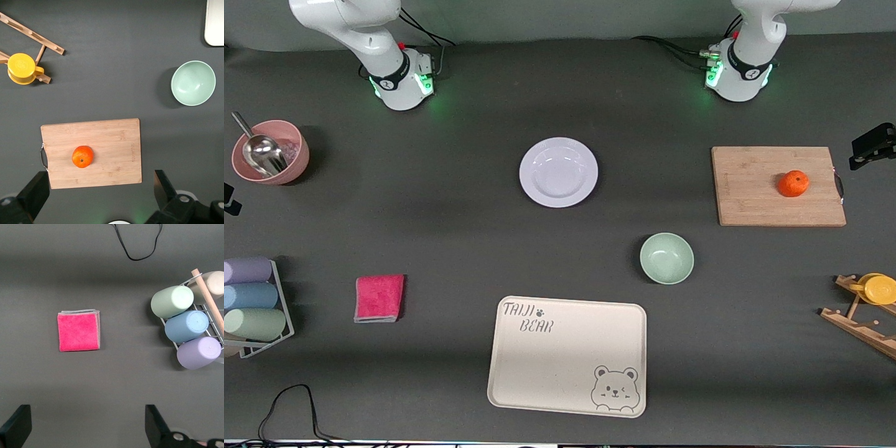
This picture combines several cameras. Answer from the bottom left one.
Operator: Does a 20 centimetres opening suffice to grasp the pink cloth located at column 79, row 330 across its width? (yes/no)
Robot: Yes.
